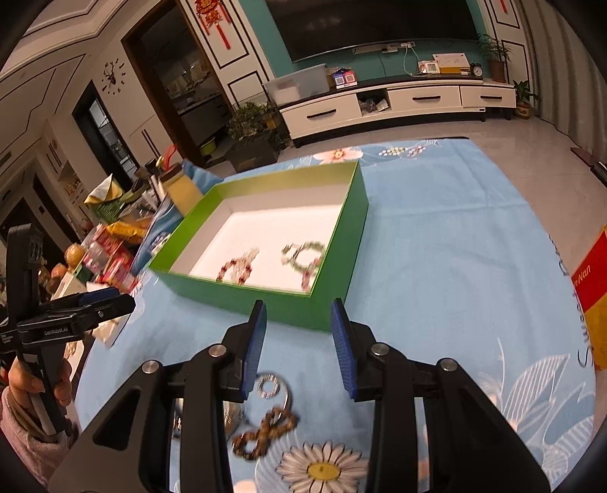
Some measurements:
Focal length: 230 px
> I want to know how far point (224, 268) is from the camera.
33.7 cm
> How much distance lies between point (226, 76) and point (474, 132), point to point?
212.9 cm
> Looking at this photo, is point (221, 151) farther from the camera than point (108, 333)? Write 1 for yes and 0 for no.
1
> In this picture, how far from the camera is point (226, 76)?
164.1 cm
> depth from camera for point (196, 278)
23.1 cm
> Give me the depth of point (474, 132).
119.3 cm
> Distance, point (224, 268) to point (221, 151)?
293.7 cm
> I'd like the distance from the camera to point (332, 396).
17.0 cm
